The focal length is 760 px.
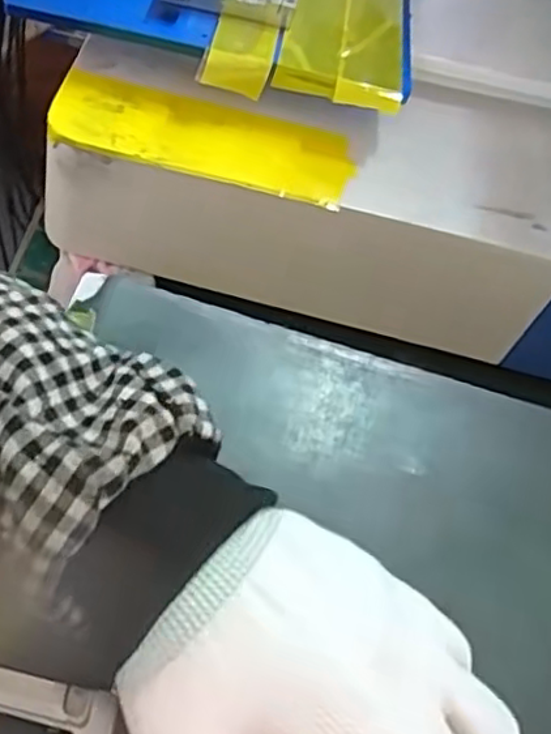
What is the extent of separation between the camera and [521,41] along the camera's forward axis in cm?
58.7

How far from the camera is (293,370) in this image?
1.156 feet

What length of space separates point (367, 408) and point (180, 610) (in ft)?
0.53

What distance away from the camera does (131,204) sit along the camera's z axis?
510 millimetres

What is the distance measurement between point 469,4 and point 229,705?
1.929 feet

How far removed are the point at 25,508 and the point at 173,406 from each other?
53 millimetres

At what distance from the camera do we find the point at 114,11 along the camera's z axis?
482mm

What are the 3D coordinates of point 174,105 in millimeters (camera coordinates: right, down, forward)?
(-71, -187, 512)

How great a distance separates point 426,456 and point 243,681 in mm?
162

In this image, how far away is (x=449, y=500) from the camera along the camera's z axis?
34.0cm

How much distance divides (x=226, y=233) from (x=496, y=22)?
28.2cm

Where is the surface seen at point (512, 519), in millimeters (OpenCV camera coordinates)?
(89, 55, 345)

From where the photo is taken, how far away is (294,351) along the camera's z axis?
35.7 centimetres

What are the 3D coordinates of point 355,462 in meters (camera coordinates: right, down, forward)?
(0.029, 0.036, 0.338)

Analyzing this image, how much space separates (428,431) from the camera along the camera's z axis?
1.156ft

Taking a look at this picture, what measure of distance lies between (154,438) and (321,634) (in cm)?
6.4

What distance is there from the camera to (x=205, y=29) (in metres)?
0.50

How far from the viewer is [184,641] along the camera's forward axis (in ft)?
0.68
